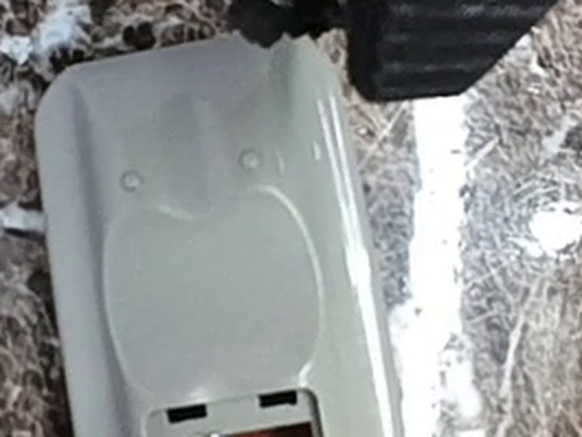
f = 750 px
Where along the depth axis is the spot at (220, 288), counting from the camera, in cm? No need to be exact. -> 10 cm or so.
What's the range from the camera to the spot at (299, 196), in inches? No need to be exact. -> Depth: 4 in.
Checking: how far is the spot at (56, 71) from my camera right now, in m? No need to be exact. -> Somewhere near 0.13 m.
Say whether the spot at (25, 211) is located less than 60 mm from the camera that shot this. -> no
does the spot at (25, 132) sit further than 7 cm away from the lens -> yes
